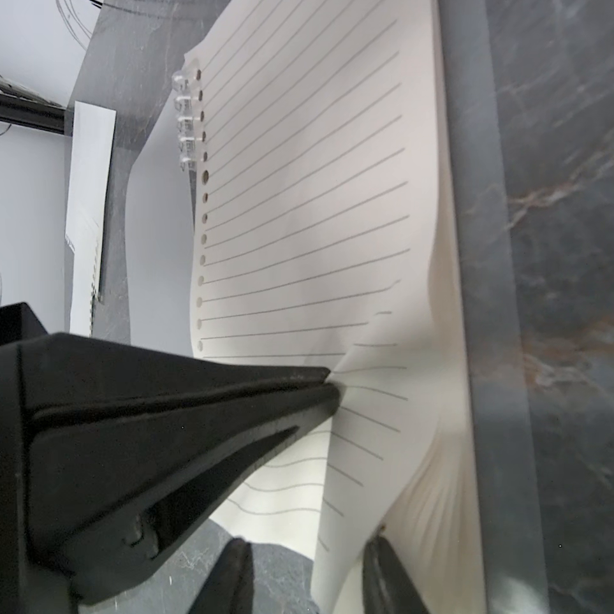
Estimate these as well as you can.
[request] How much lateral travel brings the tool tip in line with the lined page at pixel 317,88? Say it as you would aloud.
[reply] Two millimetres to the right
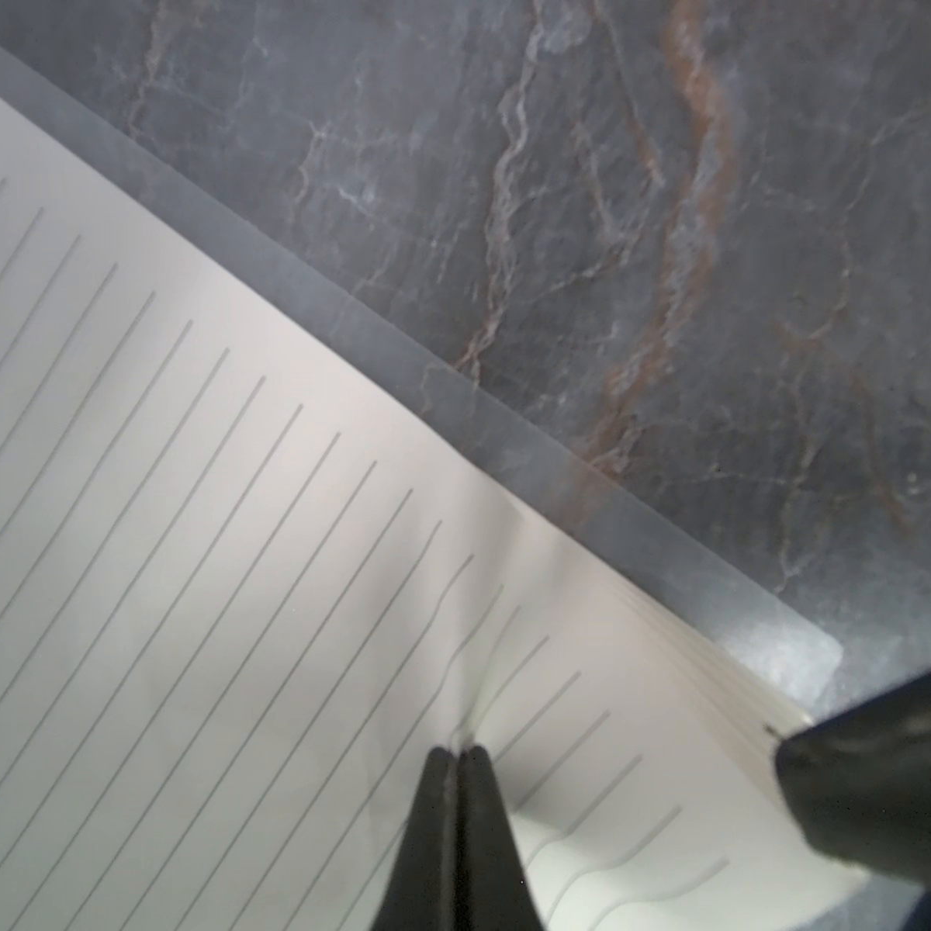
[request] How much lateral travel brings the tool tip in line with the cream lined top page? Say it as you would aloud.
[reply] Sixty-three millimetres to the left
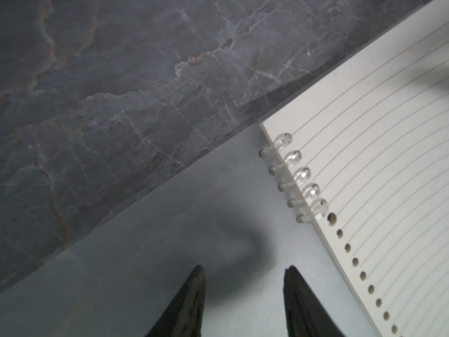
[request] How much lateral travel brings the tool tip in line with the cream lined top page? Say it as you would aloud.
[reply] One hundred one millimetres to the right
